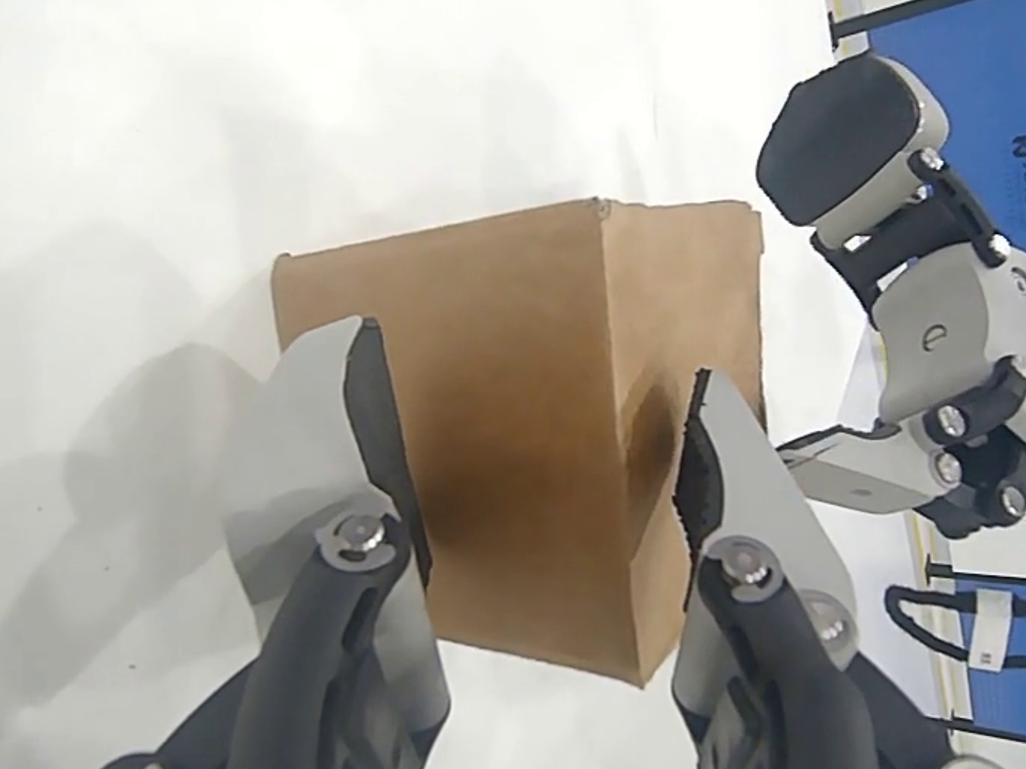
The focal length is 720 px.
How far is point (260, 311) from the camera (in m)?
0.154
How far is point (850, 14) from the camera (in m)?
2.630
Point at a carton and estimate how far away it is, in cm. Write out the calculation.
Pixel: (526, 371)
Endpoints: (517, 212), (517, 655)
Size in pixels = 655 − 212 = 443 px
True size ≈ 7.8 cm
Depth = focal length × true size / size in pixels = 720 × 7.8 / 443 = 12.7 cm
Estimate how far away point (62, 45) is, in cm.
12.1
